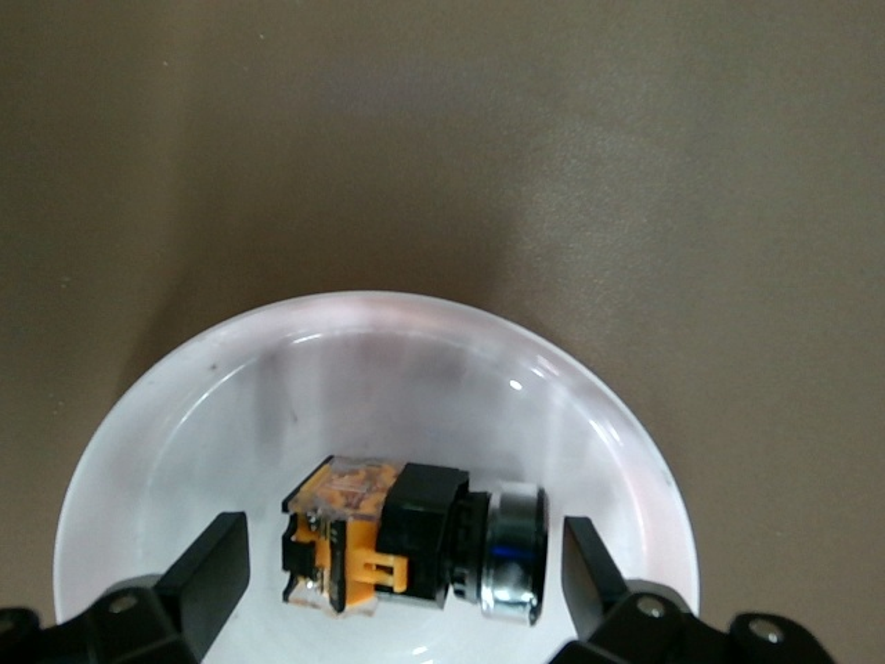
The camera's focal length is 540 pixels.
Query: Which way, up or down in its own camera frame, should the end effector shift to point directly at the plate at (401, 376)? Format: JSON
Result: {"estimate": "up"}
